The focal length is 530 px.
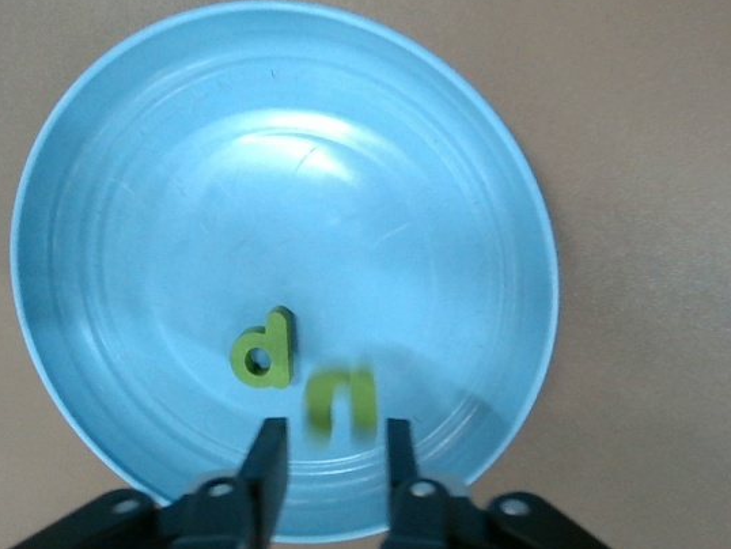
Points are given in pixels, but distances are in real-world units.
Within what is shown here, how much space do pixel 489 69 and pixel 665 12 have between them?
0.197 ft

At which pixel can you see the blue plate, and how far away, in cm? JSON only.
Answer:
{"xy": [200, 182], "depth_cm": 19.9}

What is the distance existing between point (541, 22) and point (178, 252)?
0.158 m

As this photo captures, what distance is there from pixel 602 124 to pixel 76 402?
227mm

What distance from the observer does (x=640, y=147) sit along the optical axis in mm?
186

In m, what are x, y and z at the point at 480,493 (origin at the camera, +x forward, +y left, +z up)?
(0.228, -0.050, -0.095)

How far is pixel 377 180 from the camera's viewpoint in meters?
0.192

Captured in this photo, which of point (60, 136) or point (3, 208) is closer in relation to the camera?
point (60, 136)

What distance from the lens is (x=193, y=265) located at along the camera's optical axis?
8.21 inches

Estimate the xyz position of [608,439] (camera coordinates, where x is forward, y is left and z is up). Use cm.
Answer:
(21.5, -9.9, -6.8)

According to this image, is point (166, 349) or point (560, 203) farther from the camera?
point (166, 349)

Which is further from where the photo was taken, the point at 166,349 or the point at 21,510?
the point at 21,510

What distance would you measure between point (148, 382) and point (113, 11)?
0.146 metres

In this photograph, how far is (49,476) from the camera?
9.90 inches

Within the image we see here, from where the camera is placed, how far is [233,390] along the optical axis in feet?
0.723

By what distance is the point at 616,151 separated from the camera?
0.615 ft

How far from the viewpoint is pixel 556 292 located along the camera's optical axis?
0.174m

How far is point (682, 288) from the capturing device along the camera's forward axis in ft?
0.645
